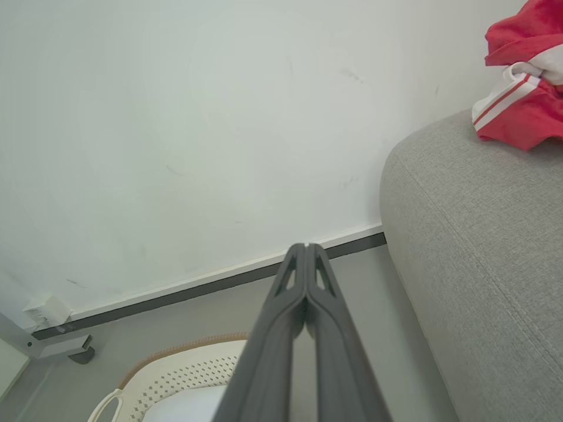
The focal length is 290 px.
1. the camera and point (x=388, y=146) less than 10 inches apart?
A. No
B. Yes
A
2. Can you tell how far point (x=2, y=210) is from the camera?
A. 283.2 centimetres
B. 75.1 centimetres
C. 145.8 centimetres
B
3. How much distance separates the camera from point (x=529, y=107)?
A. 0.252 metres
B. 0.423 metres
A
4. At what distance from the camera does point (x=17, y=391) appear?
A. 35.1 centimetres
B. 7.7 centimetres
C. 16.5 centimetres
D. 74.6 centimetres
D
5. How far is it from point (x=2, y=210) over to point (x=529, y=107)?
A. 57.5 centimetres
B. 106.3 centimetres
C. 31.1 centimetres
B
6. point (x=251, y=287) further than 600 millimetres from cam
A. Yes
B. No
A
